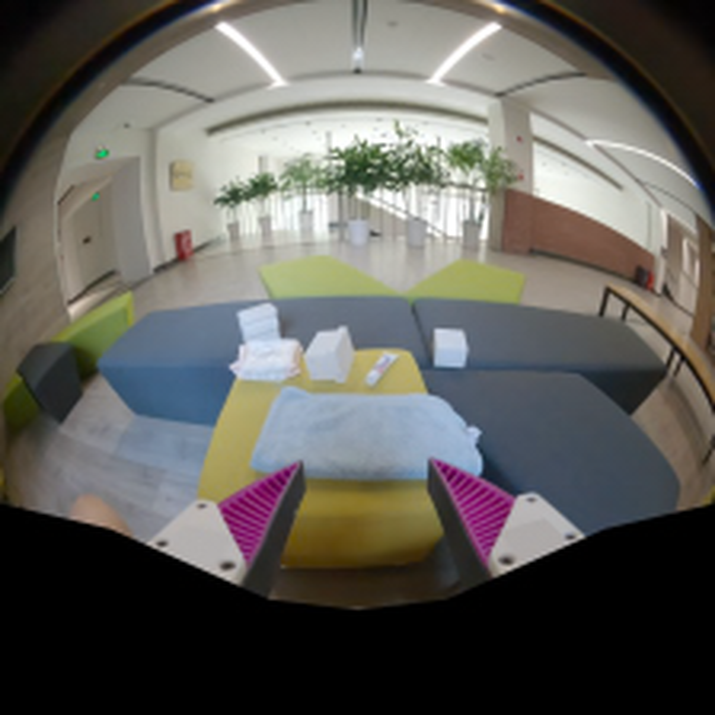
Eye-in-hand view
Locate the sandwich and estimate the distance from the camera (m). Not found
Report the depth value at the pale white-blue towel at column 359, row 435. 0.43 m
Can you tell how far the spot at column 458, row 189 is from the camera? 3.99 m
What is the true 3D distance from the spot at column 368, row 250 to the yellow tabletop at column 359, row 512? 3.76 m
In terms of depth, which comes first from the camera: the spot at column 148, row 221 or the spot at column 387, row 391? The spot at column 387, row 391
